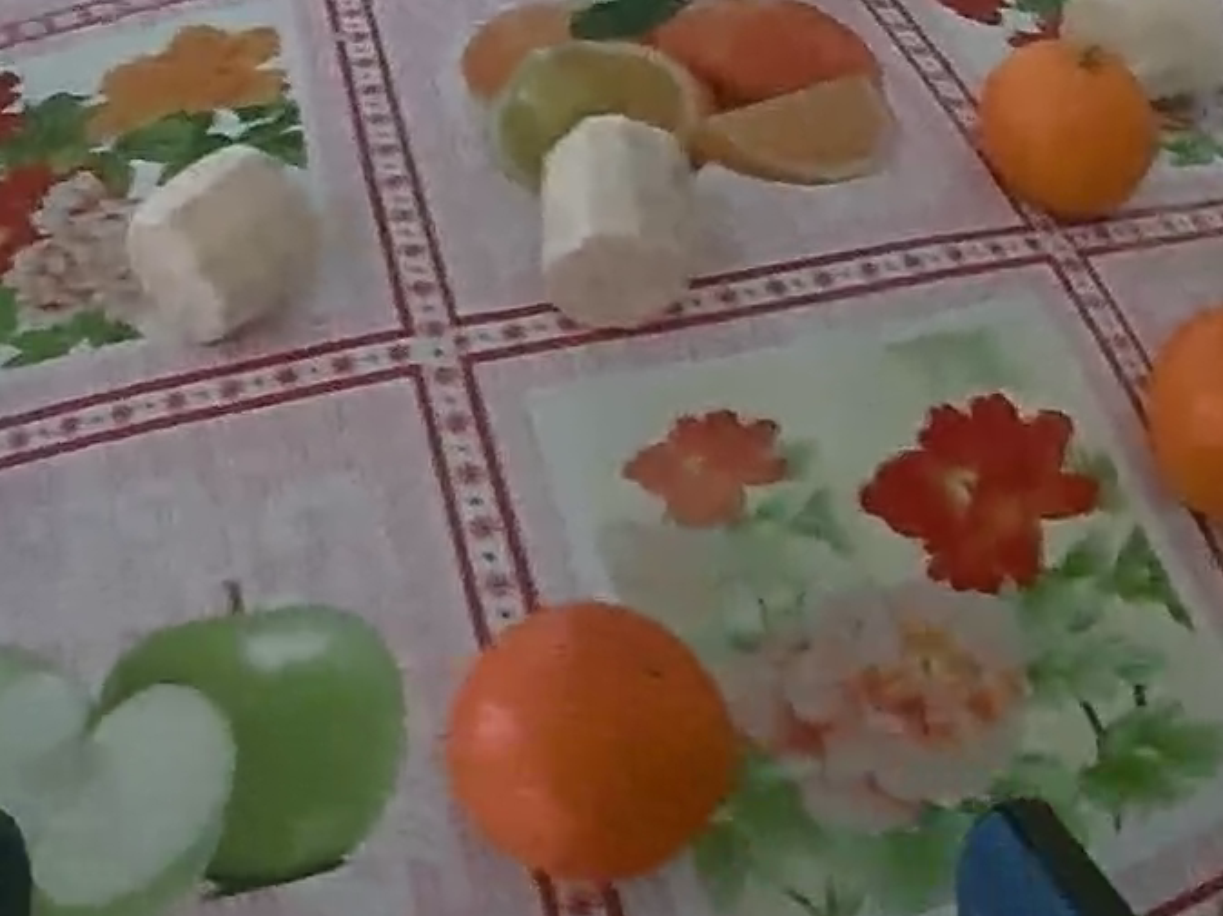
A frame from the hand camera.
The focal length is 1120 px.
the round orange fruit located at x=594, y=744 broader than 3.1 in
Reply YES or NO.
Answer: NO
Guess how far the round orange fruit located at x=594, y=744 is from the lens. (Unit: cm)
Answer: 12.1 cm
